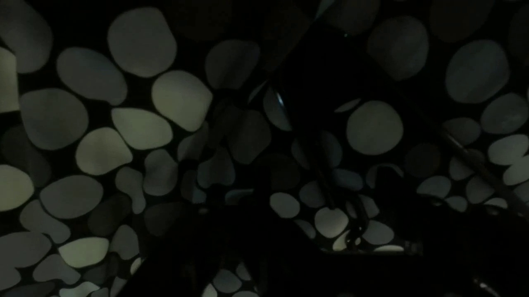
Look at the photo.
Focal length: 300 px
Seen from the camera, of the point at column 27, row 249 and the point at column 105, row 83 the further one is the point at column 27, row 249.
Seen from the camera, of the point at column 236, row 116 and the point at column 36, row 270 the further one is the point at column 36, row 270.
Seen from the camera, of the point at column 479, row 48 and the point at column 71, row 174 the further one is the point at column 71, row 174.
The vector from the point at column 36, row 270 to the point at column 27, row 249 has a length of two centimetres.
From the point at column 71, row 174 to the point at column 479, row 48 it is twenty-one centimetres.
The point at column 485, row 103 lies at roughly fifteen centimetres from the camera.
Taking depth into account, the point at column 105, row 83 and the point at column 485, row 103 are eighteen centimetres apart.
